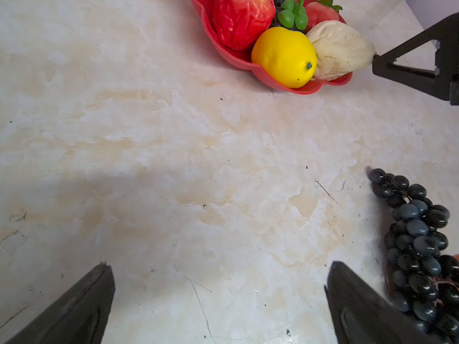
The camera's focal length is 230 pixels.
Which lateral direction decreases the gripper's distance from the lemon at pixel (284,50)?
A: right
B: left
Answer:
A
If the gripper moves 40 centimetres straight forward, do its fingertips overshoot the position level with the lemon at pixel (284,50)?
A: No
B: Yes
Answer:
B
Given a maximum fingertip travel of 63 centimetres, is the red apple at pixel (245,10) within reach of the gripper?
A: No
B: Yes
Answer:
B
